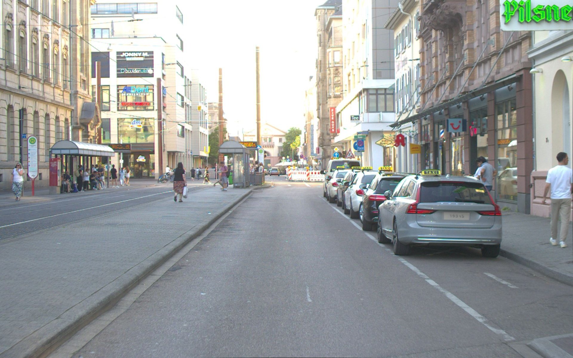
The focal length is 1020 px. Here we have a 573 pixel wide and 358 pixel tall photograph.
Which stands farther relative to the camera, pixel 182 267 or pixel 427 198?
pixel 427 198

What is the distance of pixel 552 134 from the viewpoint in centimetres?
2768

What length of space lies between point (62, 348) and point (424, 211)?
33.6ft

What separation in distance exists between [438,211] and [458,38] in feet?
83.8

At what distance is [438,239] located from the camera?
17435 millimetres

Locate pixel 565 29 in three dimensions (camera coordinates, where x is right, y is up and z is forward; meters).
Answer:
(6.45, 3.34, 23.50)

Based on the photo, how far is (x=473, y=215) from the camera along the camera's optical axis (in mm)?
17426

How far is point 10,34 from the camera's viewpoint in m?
62.4

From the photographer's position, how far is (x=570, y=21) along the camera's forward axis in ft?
77.0

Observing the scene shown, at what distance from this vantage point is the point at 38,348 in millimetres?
7887

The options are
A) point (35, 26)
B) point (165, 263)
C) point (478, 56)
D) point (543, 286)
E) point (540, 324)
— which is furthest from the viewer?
point (35, 26)

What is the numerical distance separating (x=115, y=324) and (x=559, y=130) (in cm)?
1929

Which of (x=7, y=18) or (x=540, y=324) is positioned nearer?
(x=540, y=324)

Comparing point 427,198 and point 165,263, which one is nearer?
point 165,263

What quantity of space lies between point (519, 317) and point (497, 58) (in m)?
24.6

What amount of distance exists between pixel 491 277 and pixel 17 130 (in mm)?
53917

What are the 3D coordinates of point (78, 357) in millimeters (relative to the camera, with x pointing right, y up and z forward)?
(-1669, -1468, 8281)

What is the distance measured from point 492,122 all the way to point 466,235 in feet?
60.9

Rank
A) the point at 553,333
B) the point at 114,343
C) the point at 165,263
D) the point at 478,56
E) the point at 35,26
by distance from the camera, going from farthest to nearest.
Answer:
the point at 35,26, the point at 478,56, the point at 165,263, the point at 553,333, the point at 114,343

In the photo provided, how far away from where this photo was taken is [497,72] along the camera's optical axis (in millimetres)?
34995

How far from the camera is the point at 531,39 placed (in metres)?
29.4

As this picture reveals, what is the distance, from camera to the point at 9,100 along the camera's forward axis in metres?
61.8

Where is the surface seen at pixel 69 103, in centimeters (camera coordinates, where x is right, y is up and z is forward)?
(-1624, 543, 7716)
